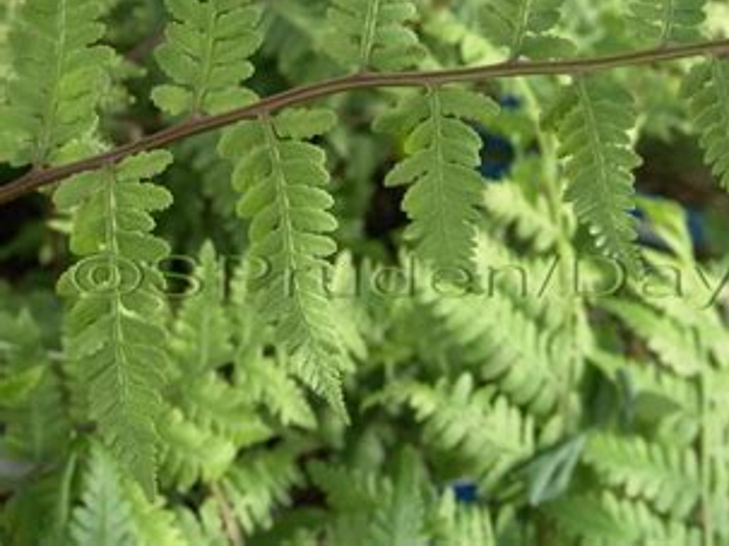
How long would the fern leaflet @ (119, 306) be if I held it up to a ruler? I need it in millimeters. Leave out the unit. 62
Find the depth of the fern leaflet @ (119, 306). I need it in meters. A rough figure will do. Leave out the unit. 0.39
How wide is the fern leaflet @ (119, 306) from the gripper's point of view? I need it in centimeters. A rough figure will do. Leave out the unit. 2
